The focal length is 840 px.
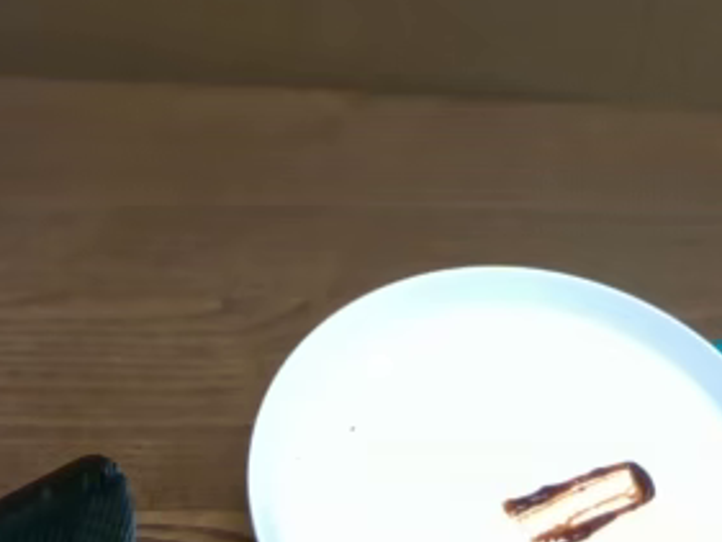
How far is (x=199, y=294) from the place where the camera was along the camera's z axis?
40.9cm

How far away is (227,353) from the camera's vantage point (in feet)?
1.226

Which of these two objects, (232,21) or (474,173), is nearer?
(474,173)

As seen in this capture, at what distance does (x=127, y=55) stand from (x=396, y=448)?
1.412 ft

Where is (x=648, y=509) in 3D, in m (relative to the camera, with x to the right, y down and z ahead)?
(0.097, 0.082, 0.276)

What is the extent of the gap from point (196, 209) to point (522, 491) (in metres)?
0.258

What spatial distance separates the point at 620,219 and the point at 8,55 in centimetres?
44.7

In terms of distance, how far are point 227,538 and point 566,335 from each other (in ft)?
0.469

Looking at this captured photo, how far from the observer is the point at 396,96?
61.4 cm

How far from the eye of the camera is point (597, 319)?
0.330m

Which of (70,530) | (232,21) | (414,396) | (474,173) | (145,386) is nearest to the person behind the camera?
(70,530)

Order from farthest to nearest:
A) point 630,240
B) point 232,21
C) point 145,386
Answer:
point 232,21 > point 630,240 > point 145,386

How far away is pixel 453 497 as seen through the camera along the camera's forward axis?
28.2cm

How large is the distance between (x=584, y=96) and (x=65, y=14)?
368mm

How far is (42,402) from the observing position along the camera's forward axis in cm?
35.5

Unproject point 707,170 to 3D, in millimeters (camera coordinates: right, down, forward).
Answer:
(222, -64, 504)

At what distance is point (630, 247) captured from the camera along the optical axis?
43.3 cm

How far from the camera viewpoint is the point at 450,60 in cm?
59.7

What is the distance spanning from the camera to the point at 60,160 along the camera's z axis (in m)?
0.517

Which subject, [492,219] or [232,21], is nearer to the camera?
[492,219]

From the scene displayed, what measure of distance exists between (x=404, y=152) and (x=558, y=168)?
0.318ft

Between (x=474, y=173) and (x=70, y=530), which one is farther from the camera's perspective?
(x=474, y=173)

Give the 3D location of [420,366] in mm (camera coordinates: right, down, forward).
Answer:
(24, 36, 322)
